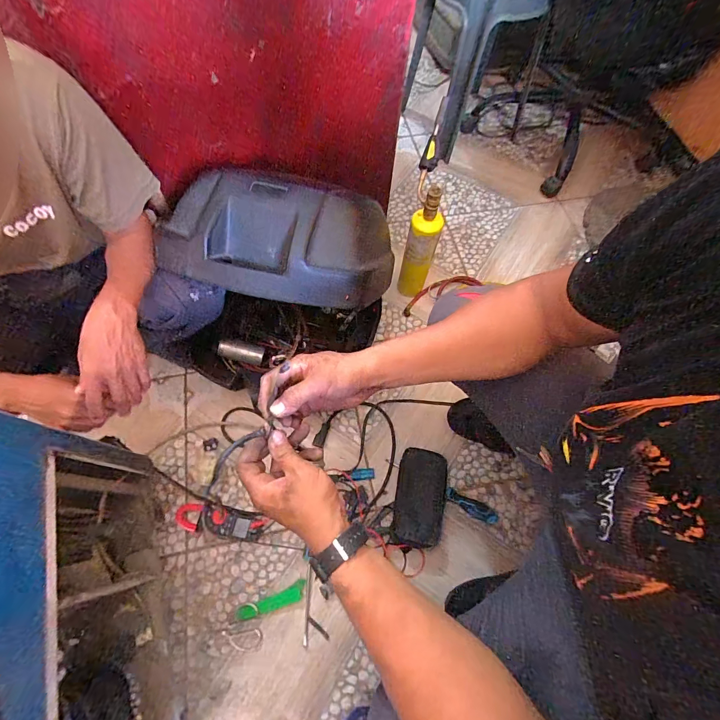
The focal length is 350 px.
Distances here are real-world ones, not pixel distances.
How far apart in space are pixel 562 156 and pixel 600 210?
1.011 feet

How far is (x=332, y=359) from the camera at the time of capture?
0.402 meters

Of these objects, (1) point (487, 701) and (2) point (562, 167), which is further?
(2) point (562, 167)

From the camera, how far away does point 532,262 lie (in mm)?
1071

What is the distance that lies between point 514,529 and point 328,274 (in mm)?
664

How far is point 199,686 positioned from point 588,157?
1.779m

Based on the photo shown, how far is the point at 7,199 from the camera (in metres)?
0.477

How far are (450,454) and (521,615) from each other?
0.413m

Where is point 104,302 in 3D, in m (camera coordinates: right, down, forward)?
(-0.350, -0.079, 0.481)

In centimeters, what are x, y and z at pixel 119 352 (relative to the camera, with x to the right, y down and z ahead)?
(-32.1, -1.0, 46.7)

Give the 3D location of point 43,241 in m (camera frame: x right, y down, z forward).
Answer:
(-0.490, -0.183, 0.543)

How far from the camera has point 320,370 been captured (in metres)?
0.393

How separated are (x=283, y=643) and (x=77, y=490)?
0.460 m

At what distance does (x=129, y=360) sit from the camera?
477mm

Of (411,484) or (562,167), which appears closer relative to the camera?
(411,484)

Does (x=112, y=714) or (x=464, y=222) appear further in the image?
(x=464, y=222)

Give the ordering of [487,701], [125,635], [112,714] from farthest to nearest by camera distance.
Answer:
[125,635], [112,714], [487,701]

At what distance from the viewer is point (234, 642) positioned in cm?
66.0

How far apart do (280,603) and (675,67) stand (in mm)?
1720

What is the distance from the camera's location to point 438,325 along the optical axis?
437 mm

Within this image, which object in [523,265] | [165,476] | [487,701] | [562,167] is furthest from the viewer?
[562,167]

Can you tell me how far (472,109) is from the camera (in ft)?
4.005

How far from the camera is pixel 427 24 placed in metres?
1.190
